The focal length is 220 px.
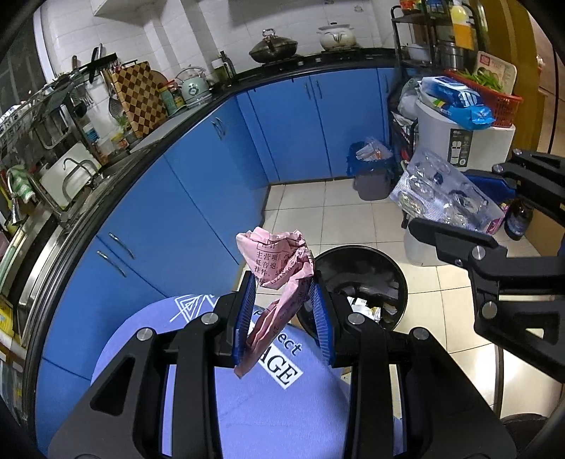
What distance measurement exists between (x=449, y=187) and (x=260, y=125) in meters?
1.305

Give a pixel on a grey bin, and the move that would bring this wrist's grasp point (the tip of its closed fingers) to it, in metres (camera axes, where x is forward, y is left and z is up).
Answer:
[373,184], offset (1.009, -0.515, 0.277)

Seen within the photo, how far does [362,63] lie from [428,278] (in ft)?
3.644

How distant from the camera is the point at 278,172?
150.3 centimetres

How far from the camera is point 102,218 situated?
430mm

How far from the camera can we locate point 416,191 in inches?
4.61

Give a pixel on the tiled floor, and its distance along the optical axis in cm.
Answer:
(353,219), 118.1 cm

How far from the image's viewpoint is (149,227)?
591mm

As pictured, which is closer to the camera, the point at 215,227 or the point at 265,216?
the point at 215,227

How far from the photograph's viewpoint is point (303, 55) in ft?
4.079

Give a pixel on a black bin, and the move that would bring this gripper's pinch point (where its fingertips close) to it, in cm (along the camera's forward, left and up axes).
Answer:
[399,279], offset (23.7, -22.7, -6.6)

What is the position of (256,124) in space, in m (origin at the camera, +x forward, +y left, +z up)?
(1.238, 0.159, 0.635)

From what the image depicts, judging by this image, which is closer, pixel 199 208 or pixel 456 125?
pixel 456 125

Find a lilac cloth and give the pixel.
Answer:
(247, 406)

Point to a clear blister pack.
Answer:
[445,194]

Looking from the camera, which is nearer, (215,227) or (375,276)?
(375,276)

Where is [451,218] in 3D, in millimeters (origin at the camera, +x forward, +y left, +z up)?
(108, -108, 6)

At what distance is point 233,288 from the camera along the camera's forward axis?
1.053 m

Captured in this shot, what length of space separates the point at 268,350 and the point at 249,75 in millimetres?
1775

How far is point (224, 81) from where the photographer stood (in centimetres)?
128.9

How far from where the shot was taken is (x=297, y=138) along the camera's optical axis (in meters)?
1.264

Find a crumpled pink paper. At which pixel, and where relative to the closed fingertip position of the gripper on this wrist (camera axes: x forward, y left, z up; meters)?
[279,261], offset (-0.022, 0.001, 0.017)

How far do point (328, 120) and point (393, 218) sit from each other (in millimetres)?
669
